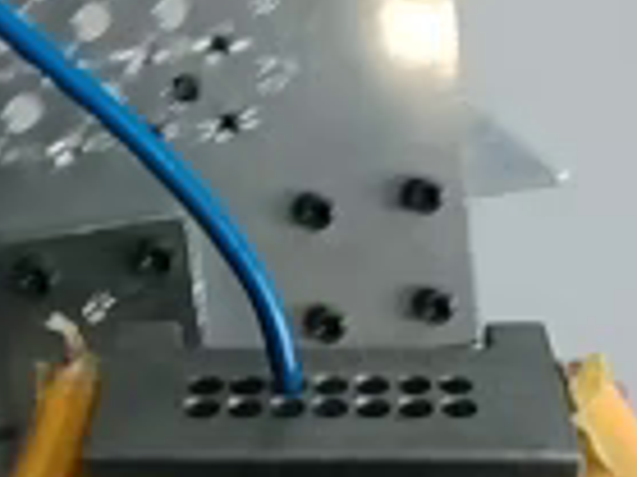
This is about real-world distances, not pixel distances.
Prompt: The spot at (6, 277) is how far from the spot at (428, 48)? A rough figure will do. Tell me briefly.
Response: I get 5 in.

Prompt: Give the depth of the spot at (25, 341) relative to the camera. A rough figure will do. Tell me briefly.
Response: It's about 14 in away.

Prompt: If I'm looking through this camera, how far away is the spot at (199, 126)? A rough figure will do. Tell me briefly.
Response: Roughly 14 in from the viewpoint.

